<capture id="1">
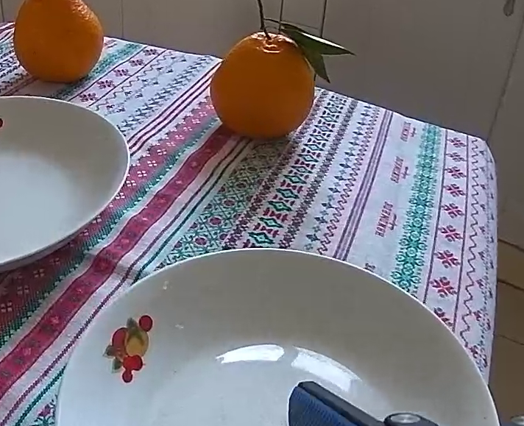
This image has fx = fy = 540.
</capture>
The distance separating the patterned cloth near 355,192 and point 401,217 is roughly 4 centimeters.
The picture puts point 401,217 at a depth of 38 centimeters.
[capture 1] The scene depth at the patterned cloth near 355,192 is 39 centimeters.
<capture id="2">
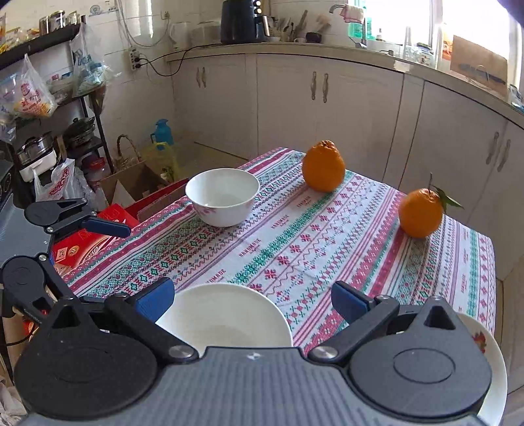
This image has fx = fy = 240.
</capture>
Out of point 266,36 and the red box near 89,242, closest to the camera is the red box near 89,242.
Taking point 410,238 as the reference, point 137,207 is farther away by 43 centimeters.
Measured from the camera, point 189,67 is 138 centimeters away.
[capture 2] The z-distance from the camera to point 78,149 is 113 centimeters.
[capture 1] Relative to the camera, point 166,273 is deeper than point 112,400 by 4 centimeters.
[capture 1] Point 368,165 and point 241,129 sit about 10 centimeters from each other.
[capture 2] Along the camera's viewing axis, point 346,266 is 31 centimeters out.
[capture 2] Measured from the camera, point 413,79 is 66 centimeters away.
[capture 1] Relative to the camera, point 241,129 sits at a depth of 41 centimeters.
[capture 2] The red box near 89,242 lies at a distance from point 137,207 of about 26 centimeters.
